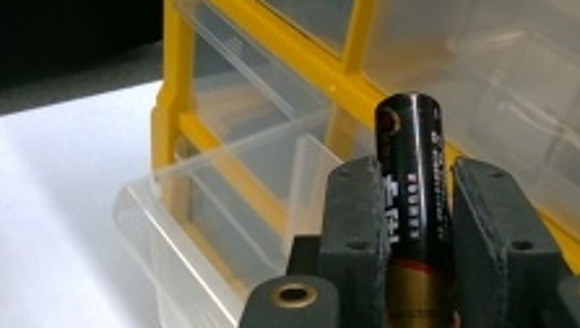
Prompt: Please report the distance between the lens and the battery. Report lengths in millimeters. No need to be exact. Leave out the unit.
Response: 103

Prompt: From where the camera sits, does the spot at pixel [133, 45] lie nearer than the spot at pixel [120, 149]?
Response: No.

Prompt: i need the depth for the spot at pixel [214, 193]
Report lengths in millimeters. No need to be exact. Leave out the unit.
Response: 213

